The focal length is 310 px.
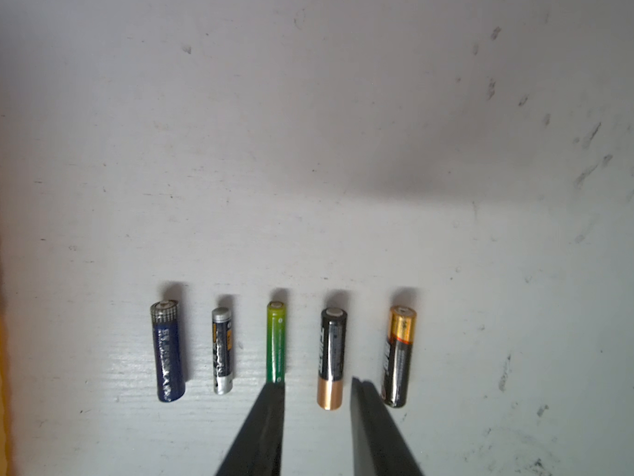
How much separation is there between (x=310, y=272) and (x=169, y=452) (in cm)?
12.6

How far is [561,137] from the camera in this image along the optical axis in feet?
0.530

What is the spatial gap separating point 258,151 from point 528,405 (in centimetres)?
20.5

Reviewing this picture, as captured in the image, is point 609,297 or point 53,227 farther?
point 609,297

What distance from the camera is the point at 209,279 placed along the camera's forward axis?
6.49 inches

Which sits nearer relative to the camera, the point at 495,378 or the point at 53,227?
the point at 53,227

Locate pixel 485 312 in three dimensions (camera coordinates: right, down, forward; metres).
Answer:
(0.093, 0.038, 0.177)

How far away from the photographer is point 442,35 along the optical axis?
149 mm

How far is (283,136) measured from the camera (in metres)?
0.154

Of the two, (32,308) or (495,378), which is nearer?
(32,308)

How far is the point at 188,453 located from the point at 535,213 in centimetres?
22.9

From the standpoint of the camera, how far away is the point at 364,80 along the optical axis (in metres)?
0.151

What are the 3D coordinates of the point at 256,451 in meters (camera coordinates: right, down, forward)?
(-0.014, 0.044, 0.072)

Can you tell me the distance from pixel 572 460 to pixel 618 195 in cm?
15.0

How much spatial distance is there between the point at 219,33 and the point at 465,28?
4.72 inches

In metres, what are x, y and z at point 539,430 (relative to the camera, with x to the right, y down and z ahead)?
(0.132, 0.106, 0.193)

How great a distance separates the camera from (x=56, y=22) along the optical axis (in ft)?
0.454

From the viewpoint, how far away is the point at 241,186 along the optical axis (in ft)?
0.515

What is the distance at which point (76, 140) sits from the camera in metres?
0.148

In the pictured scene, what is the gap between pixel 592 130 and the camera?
0.531ft

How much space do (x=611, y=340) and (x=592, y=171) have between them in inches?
3.65
